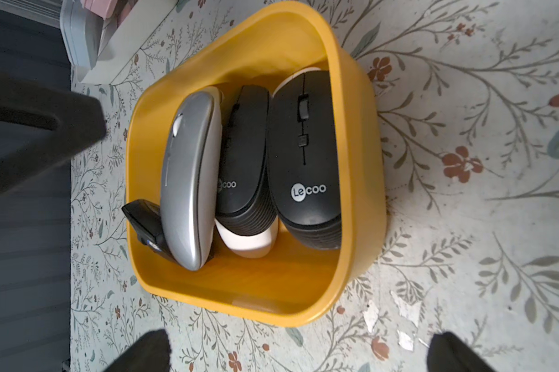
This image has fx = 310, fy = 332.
[request] lateral/vertical alignment correction for the black mouse near (301, 135)
[reply] Left by 0 cm; up by 3 cm.
[request] Tell me the along-axis distance from the gripper's tips to the black mouse near (301, 135).
[reply] ~10 cm.
[request] can u tell if the storage box near (280, 289) is left or right of gripper
[reply] Left.
[request] The storage box near (280, 289): how far in front of the fingers, along the direction the hand points?
[reply] ~9 cm.
